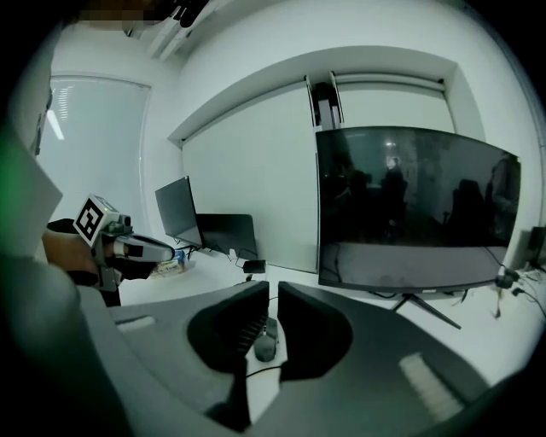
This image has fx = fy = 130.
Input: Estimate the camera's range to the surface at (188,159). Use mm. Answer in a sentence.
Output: The surface at (188,159) lies at roughly 1054 millimeters from the camera.
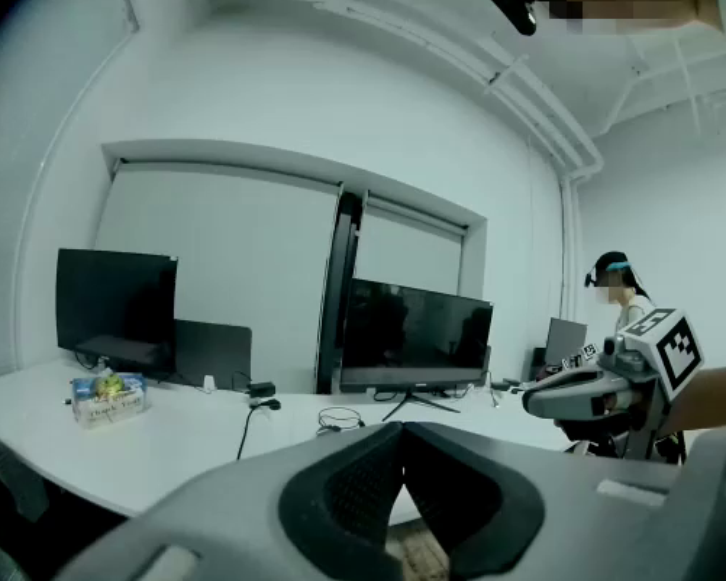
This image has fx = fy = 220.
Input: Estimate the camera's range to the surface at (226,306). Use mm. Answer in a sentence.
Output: The surface at (226,306) lies at roughly 946 millimeters from the camera.
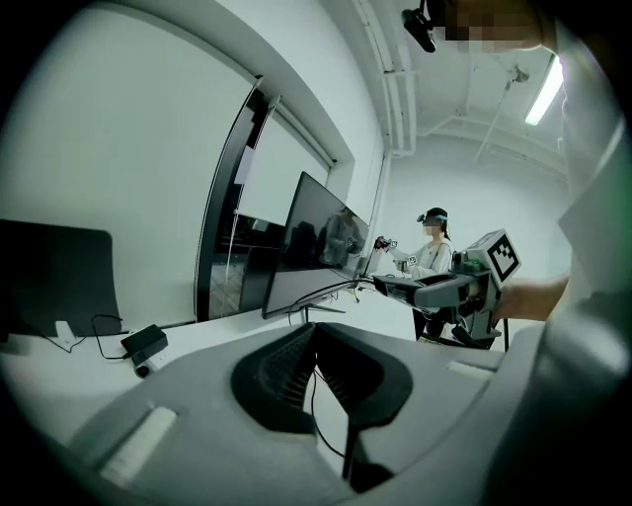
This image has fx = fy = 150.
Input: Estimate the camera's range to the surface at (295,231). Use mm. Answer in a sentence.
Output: The surface at (295,231) lies at roughly 348 millimeters from the camera.
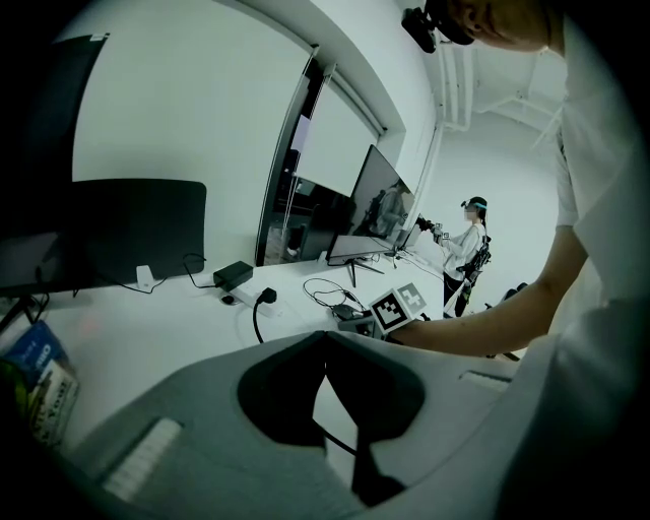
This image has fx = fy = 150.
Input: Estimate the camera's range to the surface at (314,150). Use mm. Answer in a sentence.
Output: The surface at (314,150) lies at roughly 711 millimeters from the camera.
